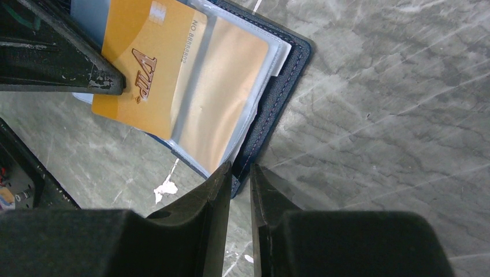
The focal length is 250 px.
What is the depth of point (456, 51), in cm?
9.6
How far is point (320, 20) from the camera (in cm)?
11.4
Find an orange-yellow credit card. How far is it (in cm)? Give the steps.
Position in the image: (152, 25)
Opposite edges: (102, 48), (178, 72)
Apparent span = √((178 − 102)² + (72 − 48)²) = 80 px
True span ≈ 4.7 cm
Distance = focal length × true span / apparent span = 250 × 4.7 / 80 = 14.7 cm
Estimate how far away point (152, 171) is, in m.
0.199
